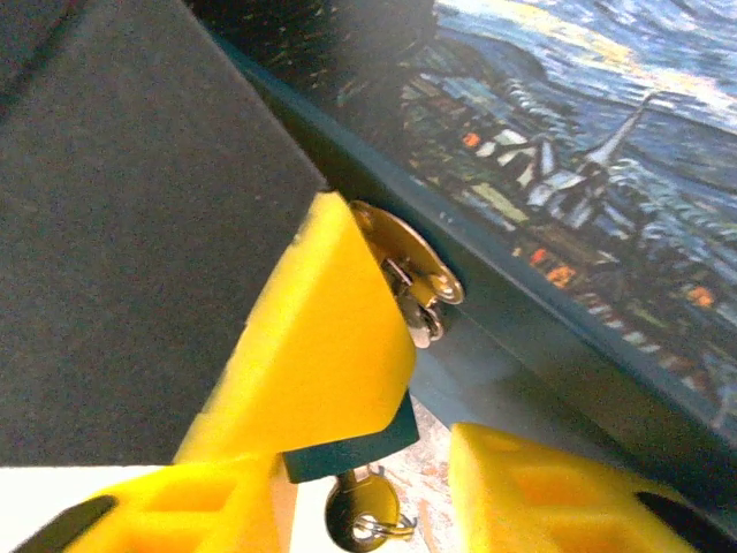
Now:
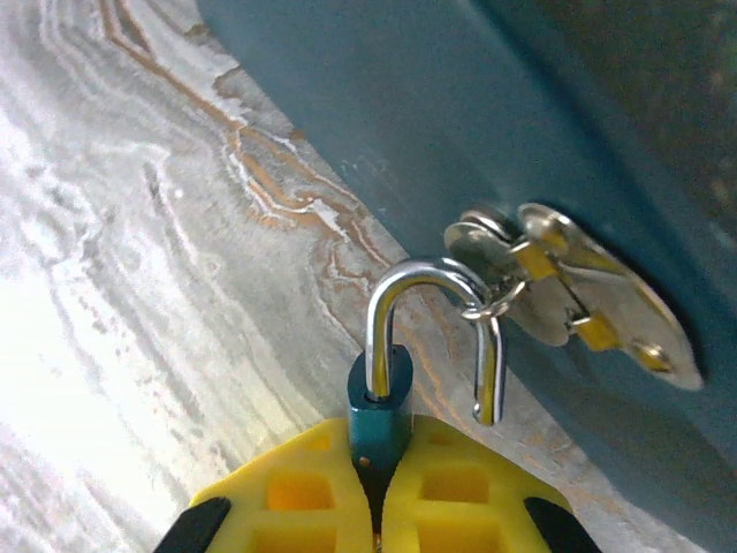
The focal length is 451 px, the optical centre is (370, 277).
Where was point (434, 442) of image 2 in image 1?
on the gripper
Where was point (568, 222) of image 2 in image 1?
moved
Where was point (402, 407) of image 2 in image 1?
moved
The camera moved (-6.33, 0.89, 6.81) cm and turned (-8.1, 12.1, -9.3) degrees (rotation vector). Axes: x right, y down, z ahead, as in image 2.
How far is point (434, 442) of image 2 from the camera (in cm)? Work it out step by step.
In image 1: it moves with the camera, so can't triangulate
Depth ≈ 8.1 cm
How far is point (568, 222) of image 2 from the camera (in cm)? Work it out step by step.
In image 1: it moved, so can't triangulate
Depth ≈ 5.2 cm
